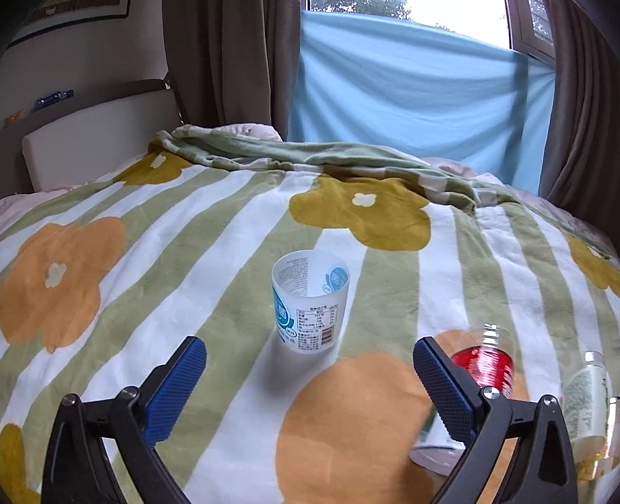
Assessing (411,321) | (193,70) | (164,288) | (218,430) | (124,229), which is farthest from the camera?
(193,70)

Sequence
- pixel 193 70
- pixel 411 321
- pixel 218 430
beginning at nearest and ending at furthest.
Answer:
pixel 218 430
pixel 411 321
pixel 193 70

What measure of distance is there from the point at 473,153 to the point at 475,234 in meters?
0.657

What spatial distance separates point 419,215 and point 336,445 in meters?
0.343

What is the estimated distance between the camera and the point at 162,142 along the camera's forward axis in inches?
21.15

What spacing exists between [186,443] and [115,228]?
0.346m

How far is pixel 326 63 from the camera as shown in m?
0.725

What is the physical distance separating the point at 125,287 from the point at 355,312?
0.279m

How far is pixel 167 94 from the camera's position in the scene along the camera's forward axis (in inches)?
27.08

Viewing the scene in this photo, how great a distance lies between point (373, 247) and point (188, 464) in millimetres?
306

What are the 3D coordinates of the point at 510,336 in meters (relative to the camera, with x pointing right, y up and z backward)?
(0.218, -0.087, -0.192)

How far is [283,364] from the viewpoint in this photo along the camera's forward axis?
7.45 inches

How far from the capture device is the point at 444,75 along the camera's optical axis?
62.8 centimetres

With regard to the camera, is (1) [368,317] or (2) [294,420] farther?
(1) [368,317]

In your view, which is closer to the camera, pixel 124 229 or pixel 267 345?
pixel 267 345

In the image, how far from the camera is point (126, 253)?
29.0cm

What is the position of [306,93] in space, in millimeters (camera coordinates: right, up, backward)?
(-12, 606, -811)

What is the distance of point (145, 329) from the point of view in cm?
20.5

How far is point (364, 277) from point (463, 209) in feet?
0.936

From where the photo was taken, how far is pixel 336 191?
43.1cm

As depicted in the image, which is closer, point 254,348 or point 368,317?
point 254,348

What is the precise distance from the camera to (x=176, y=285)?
0.259 metres

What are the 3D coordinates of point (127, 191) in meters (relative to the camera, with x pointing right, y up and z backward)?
(-0.373, 0.132, -0.400)
